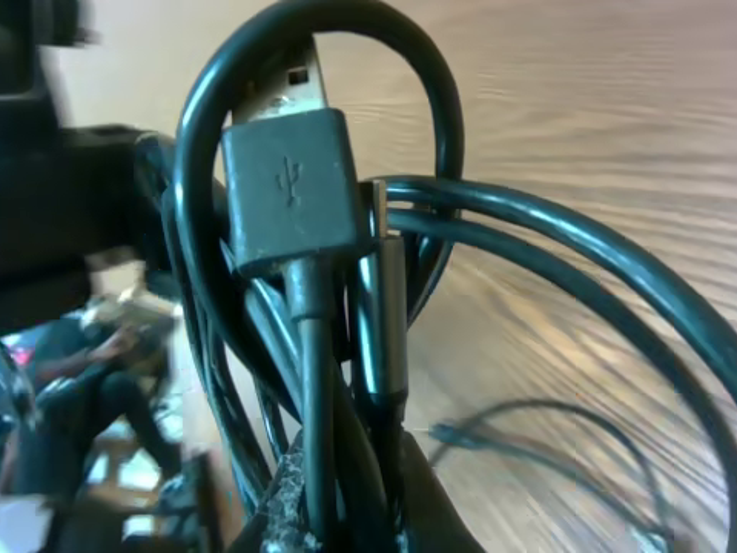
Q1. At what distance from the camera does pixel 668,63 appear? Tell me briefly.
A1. Somewhere near 27.3 centimetres.

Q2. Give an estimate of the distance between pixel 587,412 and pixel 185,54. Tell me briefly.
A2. Roughly 81.4 centimetres.

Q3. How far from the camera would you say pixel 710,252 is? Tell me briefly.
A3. Close to 22.1 centimetres.

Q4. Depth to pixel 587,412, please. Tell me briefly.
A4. Depth: 24.2 centimetres.

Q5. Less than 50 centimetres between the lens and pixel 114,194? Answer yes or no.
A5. Yes

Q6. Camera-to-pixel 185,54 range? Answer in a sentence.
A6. Pixel 185,54 sits about 80.5 centimetres away.

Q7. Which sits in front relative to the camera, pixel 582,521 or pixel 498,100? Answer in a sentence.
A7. I'd say pixel 582,521.

